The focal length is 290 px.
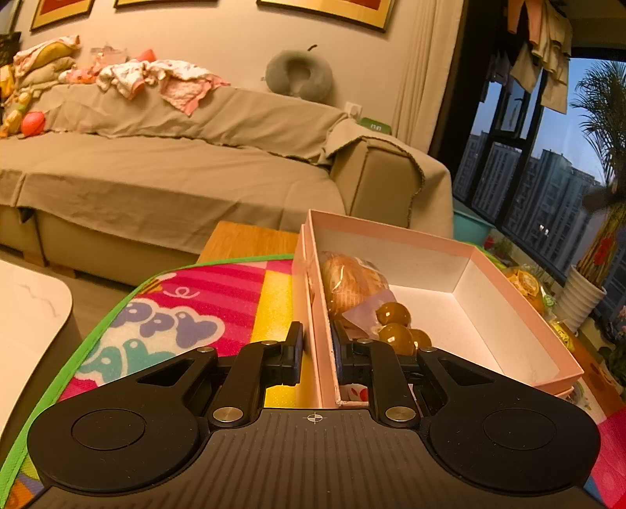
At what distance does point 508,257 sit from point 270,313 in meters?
2.763

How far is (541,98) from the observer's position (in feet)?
5.242

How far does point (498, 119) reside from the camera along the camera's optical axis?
264.5 centimetres

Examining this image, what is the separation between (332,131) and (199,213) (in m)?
0.690

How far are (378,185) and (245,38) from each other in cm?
115.8

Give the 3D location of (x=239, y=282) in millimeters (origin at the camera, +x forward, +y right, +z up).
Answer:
(252, -66, -21)

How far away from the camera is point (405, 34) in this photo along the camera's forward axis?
1.187m

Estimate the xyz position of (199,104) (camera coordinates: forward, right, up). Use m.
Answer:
(1.122, -0.519, 0.697)

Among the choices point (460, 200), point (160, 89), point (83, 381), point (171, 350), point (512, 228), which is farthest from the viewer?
point (460, 200)

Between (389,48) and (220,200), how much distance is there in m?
1.274

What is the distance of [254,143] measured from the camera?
3.983 feet

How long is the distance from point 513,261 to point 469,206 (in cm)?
120.3

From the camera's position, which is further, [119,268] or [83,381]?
[119,268]

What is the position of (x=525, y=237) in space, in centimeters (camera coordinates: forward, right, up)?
(229.5, 204.7, 20.7)

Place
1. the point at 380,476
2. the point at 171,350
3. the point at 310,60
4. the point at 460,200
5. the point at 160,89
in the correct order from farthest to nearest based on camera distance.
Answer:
the point at 460,200 > the point at 310,60 > the point at 160,89 > the point at 171,350 > the point at 380,476

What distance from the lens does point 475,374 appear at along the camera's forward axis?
0.235 ft

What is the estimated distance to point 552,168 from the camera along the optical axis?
199.5cm

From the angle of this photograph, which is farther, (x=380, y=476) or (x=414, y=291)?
(x=414, y=291)

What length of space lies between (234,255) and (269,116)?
108.2 centimetres

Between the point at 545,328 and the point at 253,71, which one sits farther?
the point at 253,71

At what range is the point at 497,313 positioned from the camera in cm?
22.7

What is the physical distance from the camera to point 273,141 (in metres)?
1.220

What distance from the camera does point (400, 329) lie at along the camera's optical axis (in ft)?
0.545
